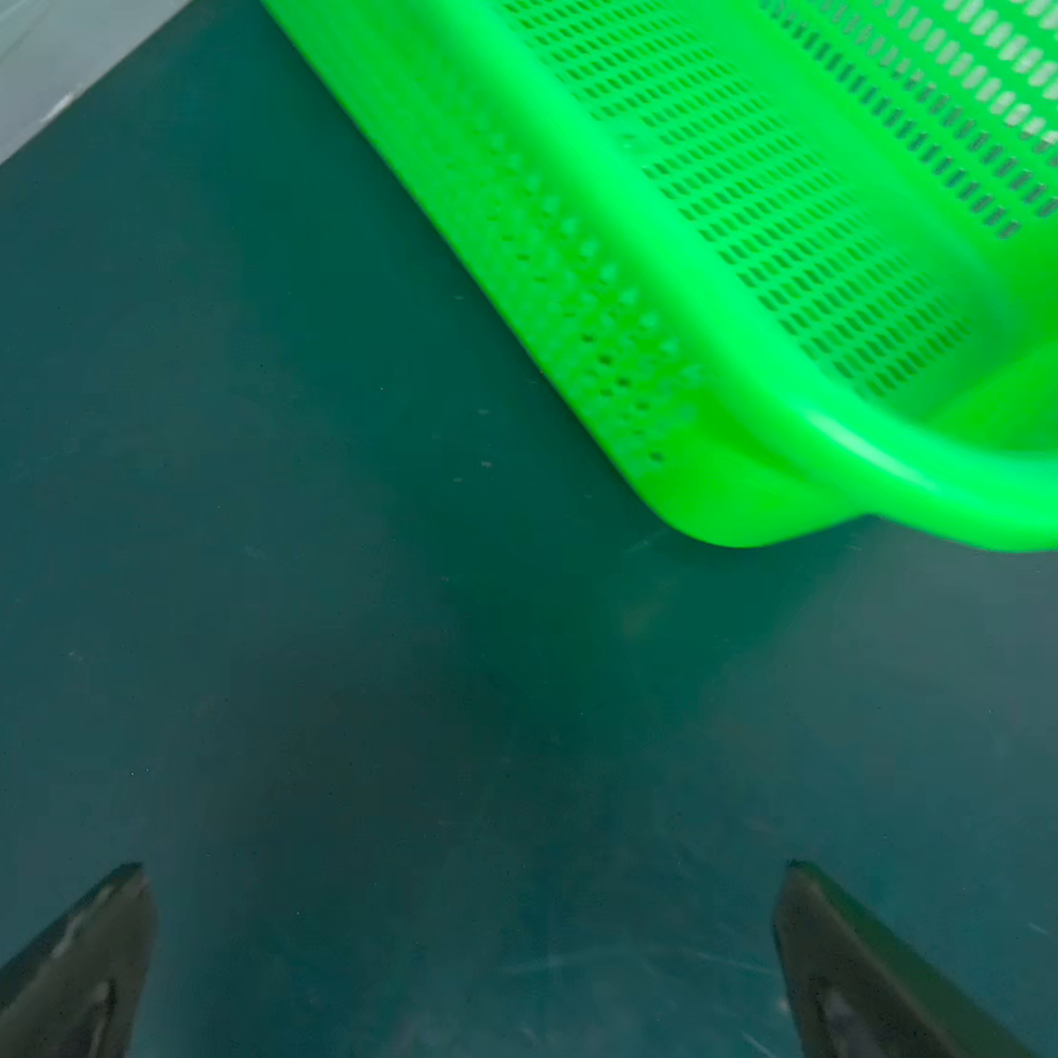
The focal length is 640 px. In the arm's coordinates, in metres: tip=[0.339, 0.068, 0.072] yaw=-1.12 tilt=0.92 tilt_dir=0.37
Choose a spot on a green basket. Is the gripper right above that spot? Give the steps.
Green basket: at (947, 265)
Going straight down, the gripper lands at: (430, 902)
Gap right in the image ≈ 0.214 m
Gap up in the image ≈ 0.219 m
Image right, in the arm's axes = (cos(yaw), sin(yaw)) = (cos(-1.12), sin(-1.12)) = (0.436, -0.900)
Image up, in the arm's axes = (-sin(yaw), cos(yaw)) = (0.900, 0.436)
Move = gap right × image right + gap up × image up = 0.214 × (0.436, -0.900) + 0.219 × (0.900, 0.436) = (0.290, -0.097) m
New position = tip + move = (0.339, 0.068) + (0.290, -0.097) = (0.629, -0.029) m
Distance to move = √(0.290² + (-0.097)²) = 0.306 m
Lined up (within 0.02 m)? 0.306 ≥ 0.02, so no
